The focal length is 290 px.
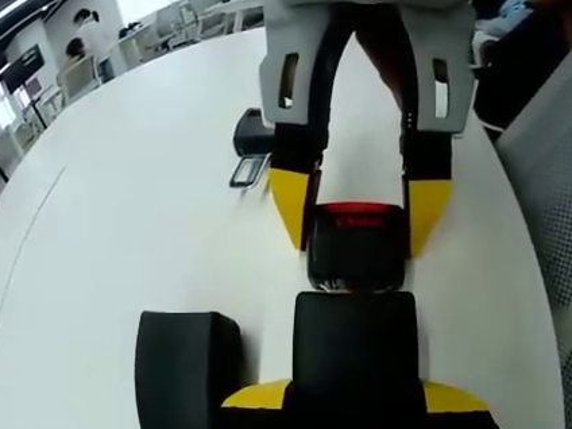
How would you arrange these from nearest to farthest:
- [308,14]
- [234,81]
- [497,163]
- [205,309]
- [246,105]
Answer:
[308,14] < [205,309] < [497,163] < [246,105] < [234,81]

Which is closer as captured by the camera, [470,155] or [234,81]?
[470,155]

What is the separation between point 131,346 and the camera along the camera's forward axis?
15.2cm

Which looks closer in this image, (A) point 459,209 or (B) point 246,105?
(A) point 459,209

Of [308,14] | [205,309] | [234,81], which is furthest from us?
[234,81]

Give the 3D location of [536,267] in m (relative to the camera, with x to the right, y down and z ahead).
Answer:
(0.151, 0.030, 0.124)

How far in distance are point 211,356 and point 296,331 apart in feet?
0.13

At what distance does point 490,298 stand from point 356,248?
0.08 meters

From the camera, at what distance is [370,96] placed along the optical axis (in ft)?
0.86

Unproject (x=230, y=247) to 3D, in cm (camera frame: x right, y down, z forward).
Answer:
(-3.6, 2.0, 18.0)

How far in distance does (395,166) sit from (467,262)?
0.09 metres

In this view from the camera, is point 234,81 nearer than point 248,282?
No

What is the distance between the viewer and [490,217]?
0.15 meters

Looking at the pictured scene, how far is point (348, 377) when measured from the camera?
3.62 inches

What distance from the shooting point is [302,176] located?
0.15m

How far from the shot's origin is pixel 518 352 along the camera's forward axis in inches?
3.91

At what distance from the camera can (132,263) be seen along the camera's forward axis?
0.628 feet

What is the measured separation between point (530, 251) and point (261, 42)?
0.51 meters

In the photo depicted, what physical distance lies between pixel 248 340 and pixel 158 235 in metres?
0.11

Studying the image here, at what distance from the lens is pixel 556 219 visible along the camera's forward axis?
139 mm

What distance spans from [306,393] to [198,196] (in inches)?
6.48

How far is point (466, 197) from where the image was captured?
16.6cm

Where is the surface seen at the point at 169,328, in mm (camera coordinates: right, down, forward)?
(-58, 51, 121)
